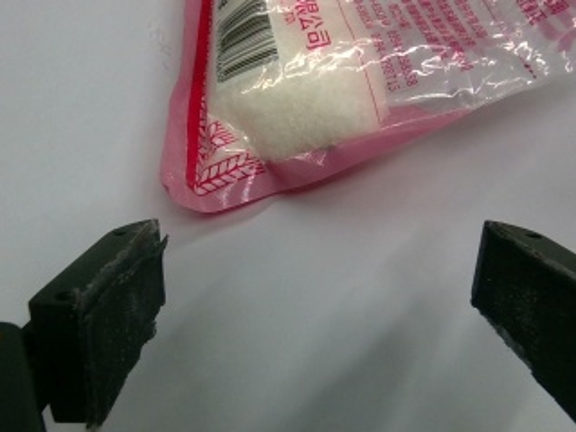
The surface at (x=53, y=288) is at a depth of 2.5 in.
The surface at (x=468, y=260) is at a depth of 5.5 in.
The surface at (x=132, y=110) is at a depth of 6.2 in.
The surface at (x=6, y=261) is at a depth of 4.8 in.
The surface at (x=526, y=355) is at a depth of 3.2 in.
